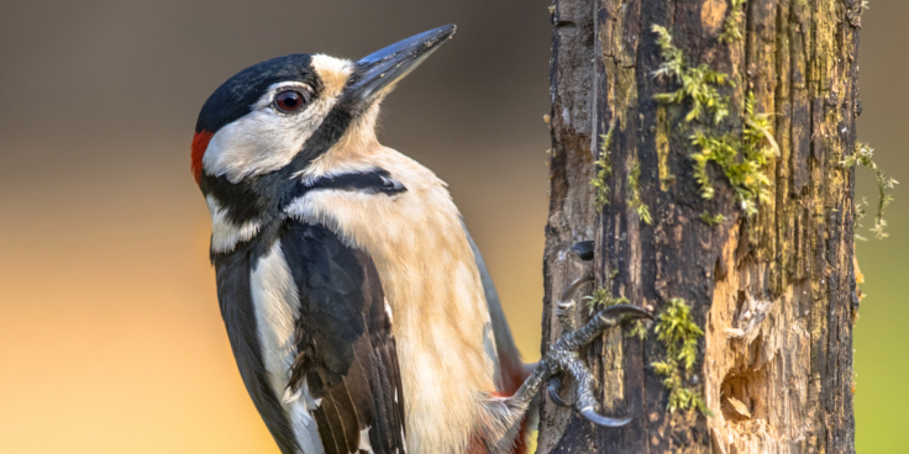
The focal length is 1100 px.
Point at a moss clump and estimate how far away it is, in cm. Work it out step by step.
Position in the image: (720, 147)
Edge pixels: (656, 26), (762, 201)
Size in pixels = sqrt((762 - 656)^2 + (201 - 26)^2) = 205 px
Real size: about 4.0 cm
Depth = focal length * real size / size in pixels = 1100 * 4.0 / 205 = 21.5 cm
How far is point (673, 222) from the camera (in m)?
0.216
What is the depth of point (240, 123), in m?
0.285
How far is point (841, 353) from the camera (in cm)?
22.8
